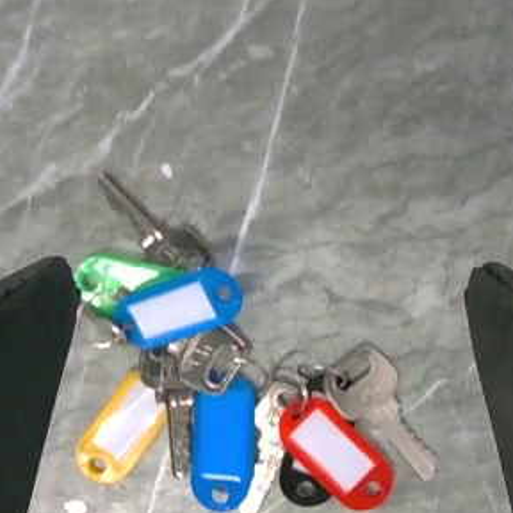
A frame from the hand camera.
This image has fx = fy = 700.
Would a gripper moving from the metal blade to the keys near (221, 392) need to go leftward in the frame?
No.
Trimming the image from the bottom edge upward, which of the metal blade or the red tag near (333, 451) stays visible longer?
The metal blade.
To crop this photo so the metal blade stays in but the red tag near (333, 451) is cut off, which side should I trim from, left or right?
Right.
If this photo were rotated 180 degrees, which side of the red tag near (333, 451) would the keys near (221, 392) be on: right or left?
Right.
